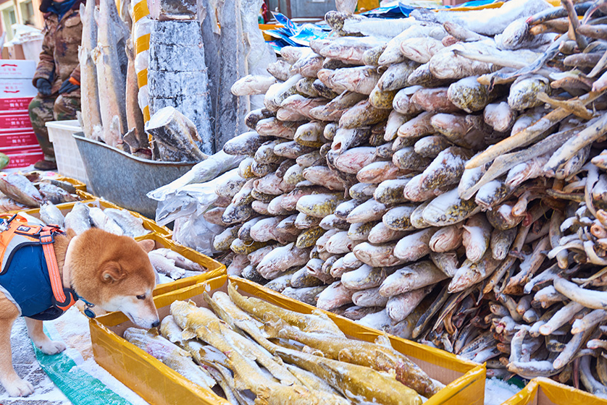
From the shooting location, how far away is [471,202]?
1764 millimetres

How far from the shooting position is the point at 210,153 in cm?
377

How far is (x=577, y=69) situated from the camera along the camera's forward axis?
1.60 metres

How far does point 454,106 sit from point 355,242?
2.31 ft

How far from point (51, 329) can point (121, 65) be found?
117 inches

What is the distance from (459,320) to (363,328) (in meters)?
0.40

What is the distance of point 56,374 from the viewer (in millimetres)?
2151

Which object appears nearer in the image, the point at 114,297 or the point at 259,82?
the point at 114,297

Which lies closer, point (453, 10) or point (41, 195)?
point (453, 10)

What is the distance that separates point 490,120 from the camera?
67.9 inches

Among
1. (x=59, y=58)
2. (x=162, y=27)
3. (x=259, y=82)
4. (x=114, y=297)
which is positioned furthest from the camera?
(x=59, y=58)

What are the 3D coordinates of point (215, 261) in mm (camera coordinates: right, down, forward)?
(-455, 309, 2670)

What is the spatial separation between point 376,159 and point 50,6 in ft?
21.0

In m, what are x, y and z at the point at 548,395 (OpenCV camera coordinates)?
(0.71, 0.56, 1.42)

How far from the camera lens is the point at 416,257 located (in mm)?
1927

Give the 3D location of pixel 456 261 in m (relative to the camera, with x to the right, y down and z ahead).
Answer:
(0.59, 0.23, 1.91)

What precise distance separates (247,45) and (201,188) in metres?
1.51

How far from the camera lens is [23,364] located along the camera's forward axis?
2.32 meters

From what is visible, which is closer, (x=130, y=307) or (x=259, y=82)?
(x=130, y=307)

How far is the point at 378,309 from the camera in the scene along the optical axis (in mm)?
2171

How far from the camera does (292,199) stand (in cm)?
253

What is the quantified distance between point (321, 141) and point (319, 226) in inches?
16.0

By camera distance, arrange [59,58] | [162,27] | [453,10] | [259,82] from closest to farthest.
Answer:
[453,10] → [259,82] → [162,27] → [59,58]
